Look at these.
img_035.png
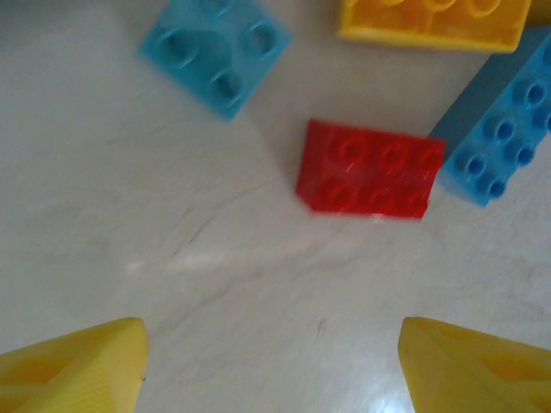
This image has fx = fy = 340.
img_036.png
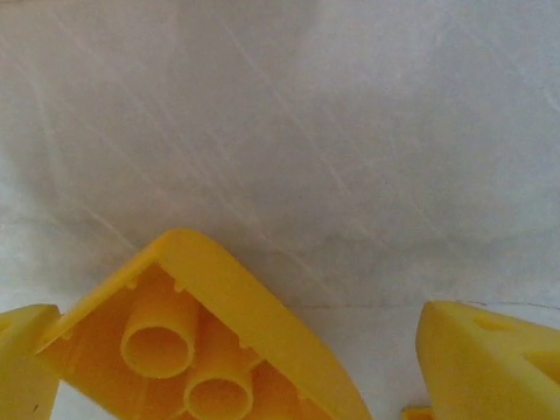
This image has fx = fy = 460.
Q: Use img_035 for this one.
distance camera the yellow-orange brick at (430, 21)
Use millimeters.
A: It's about 105 mm away.
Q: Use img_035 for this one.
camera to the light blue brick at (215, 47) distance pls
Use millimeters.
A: It's 93 mm away.
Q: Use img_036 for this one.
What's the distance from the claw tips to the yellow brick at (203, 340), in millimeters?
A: Around 12 mm to the yellow brick at (203, 340).
